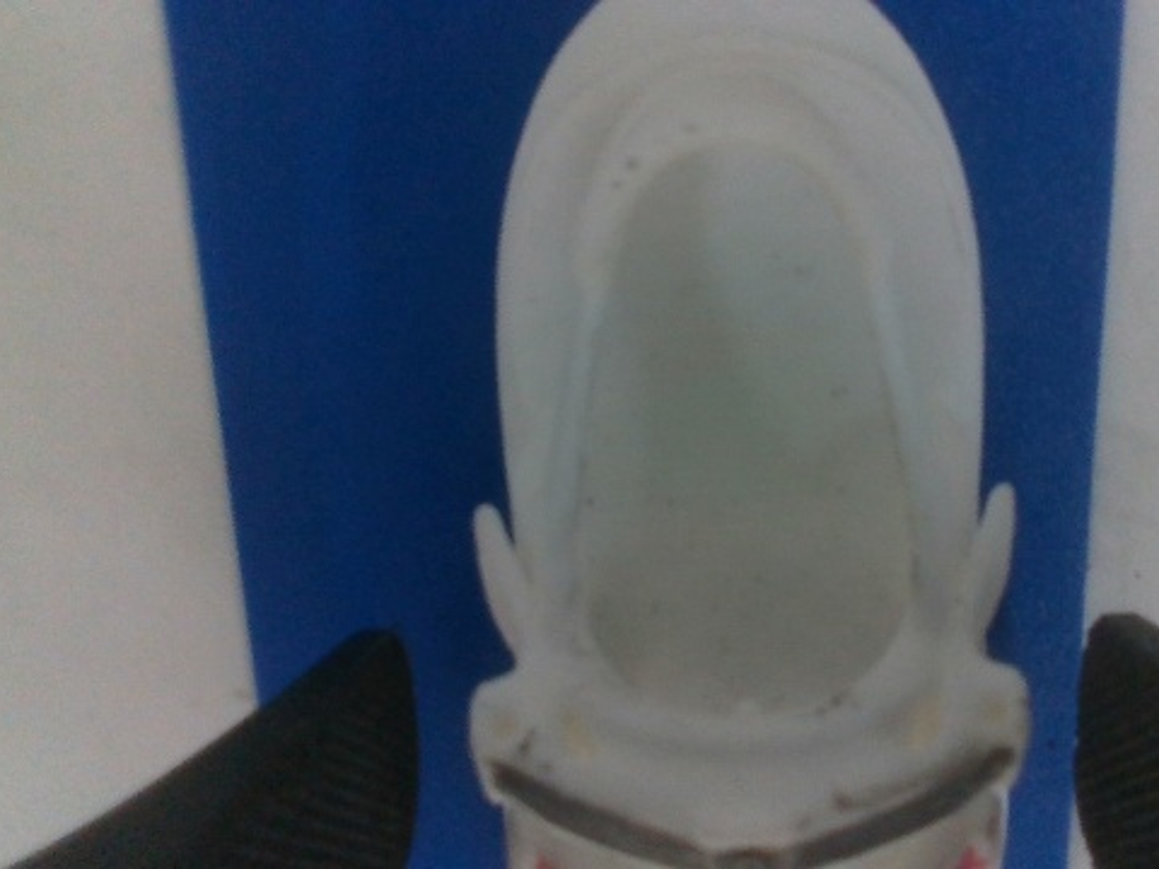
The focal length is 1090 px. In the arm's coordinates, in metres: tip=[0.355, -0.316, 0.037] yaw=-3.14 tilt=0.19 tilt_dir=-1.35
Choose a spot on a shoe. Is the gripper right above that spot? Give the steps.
Shoe: pixel (744, 435)
Where the gripper would land: (754, 652)
Gap right in the picture ≈ 0.000 m
Gap up in the picture ≈ 0.026 m
Picture right, in the arm's axes = (cos(yaw), sin(yaw)) = (cos(-3.14), sin(-3.14)) = (-1.000, -0.002)
Picture up, in the arm's axes = (-sin(yaw), cos(yaw)) = (0.002, -1.000)
Move = gap right · picture right + gap up · picture up = 0.000 · (-1.000, -0.002) + 0.026 · (0.002, -1.000) = (0.000, -0.026) m
New position = tip + move = (0.355, -0.316) + (0.000, -0.026) = (0.355, -0.342) m
Distance to move = √(0.000² + (-0.026)²) = 0.026 m
Lined up (within 0.02 m)? 0.026 ≥ 0.02, so no
